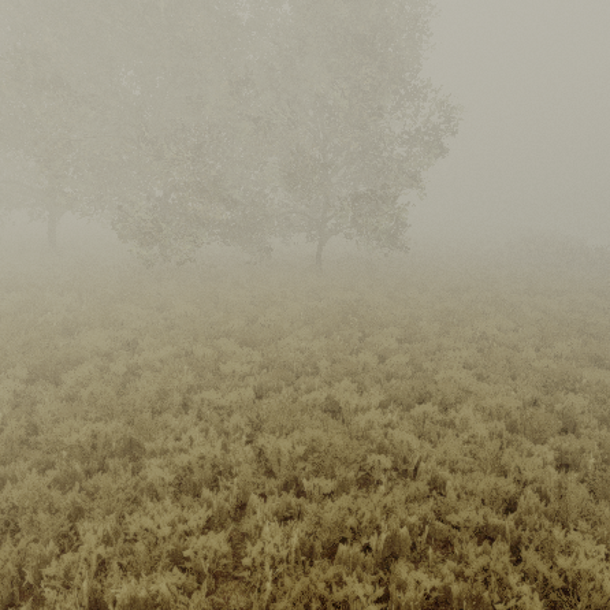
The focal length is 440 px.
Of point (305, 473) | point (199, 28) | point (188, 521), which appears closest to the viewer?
point (188, 521)

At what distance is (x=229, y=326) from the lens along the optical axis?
11553 millimetres

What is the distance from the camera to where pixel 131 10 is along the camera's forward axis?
1575 centimetres

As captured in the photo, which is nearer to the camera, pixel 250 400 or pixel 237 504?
pixel 237 504

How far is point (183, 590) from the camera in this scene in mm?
4304

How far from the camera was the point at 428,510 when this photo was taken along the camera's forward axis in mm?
5207

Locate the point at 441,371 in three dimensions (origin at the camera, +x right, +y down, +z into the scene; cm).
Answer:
(280, 136, 872)

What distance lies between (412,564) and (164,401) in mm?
4961

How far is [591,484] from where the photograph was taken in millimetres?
6165

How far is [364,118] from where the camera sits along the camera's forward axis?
15.9m

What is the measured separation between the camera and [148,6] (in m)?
15.8

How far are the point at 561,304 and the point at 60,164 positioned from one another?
2034cm

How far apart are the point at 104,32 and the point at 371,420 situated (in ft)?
56.3

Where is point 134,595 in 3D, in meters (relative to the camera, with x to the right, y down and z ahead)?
(-1.54, 2.67, 4.15)

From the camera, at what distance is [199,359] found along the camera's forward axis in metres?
9.54

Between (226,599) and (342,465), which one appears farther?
(342,465)

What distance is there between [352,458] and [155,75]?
1975cm

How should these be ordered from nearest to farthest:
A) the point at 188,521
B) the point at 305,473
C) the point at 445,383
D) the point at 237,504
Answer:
the point at 188,521 → the point at 237,504 → the point at 305,473 → the point at 445,383

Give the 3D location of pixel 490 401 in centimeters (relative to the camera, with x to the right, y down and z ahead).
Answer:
(327, 170, 742)

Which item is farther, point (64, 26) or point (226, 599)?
point (64, 26)

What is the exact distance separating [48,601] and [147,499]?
1400 mm

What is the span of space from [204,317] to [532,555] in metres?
9.87

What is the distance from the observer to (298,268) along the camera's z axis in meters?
22.3
